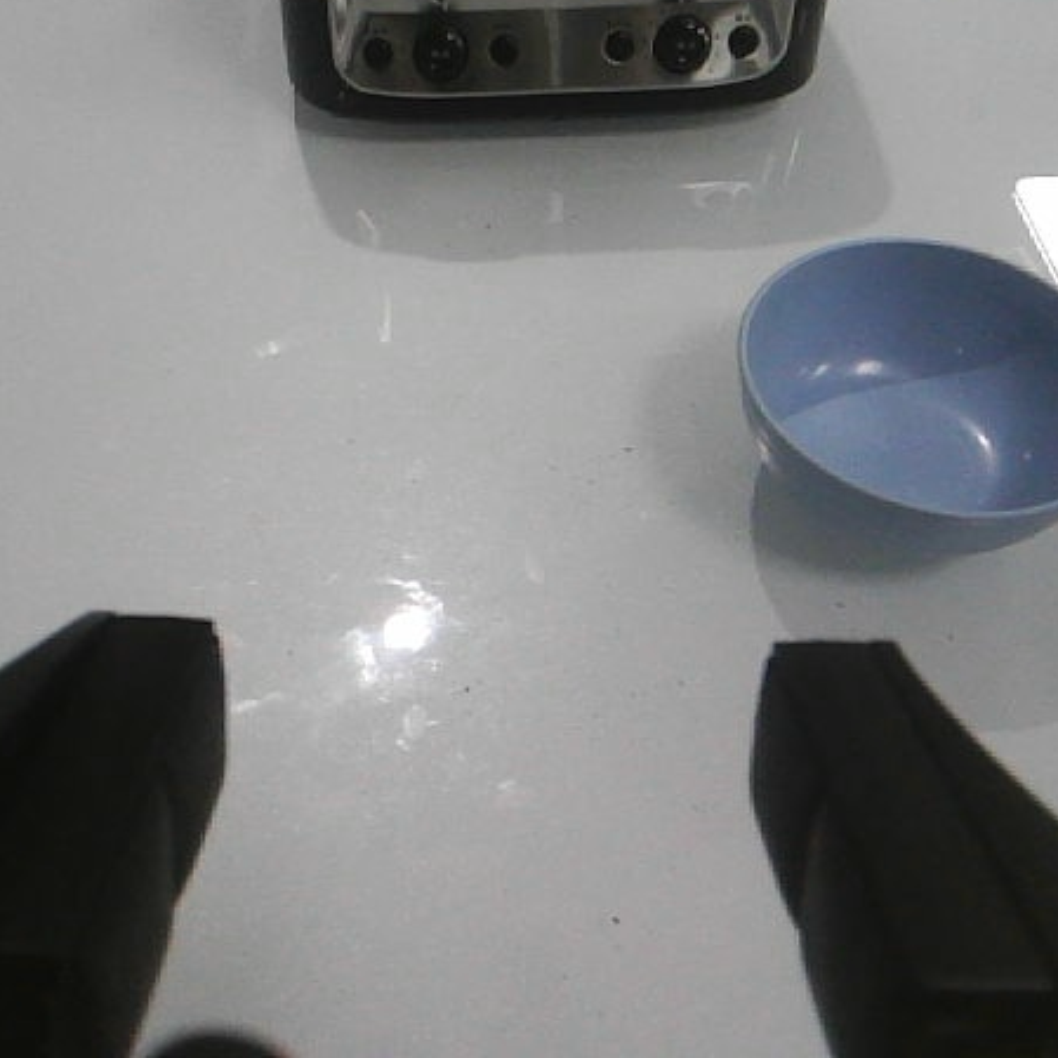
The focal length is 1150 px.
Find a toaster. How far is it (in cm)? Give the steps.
Position in the image: (404, 20)
Edges: (283, 21), (821, 21)
Apparent span = 821 - 283 = 538 px
True span: about 25.9 cm
Depth = focal length * true span / apparent span = 1150 * 25.9 / 538 = 55.4 cm
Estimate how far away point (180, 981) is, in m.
0.33
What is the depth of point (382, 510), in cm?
43.5
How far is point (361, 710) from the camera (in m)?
0.38
